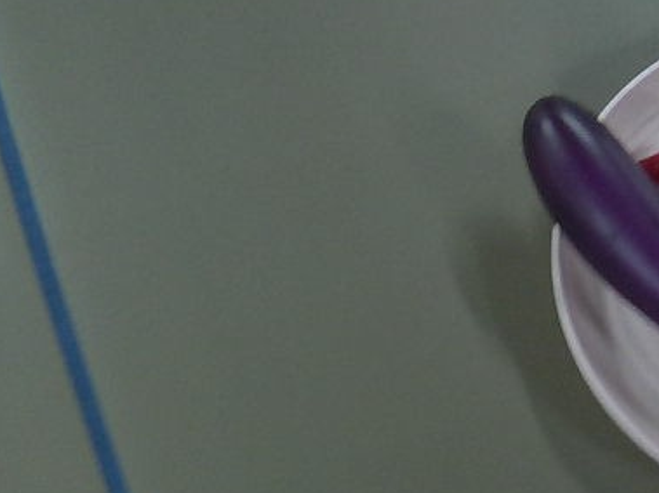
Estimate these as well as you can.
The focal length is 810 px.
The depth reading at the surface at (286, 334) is 393 mm.
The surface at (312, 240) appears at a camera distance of 395 mm.
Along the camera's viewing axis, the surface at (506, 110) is 388 mm out.
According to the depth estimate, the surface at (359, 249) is 392 mm from the camera.
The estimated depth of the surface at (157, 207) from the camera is 405 mm.
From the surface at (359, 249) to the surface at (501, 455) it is 120 mm.
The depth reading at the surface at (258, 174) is 400 mm.
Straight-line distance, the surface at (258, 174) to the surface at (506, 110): 124 mm.
